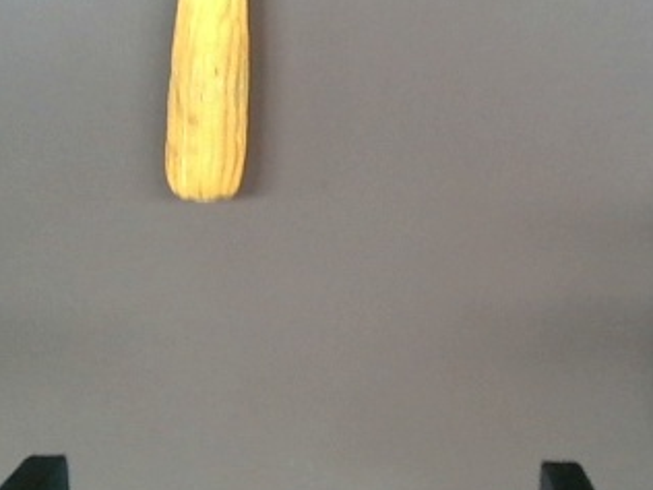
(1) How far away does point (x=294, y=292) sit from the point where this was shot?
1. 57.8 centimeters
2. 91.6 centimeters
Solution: 1
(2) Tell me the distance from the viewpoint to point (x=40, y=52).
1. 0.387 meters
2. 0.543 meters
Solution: 2
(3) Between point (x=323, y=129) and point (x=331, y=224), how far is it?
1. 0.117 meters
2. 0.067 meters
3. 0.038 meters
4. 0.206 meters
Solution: 2
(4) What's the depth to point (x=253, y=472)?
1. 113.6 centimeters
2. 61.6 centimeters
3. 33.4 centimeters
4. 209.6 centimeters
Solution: 2
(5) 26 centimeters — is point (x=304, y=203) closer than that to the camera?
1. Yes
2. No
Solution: 2
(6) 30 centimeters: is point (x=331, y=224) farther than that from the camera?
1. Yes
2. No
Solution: 1
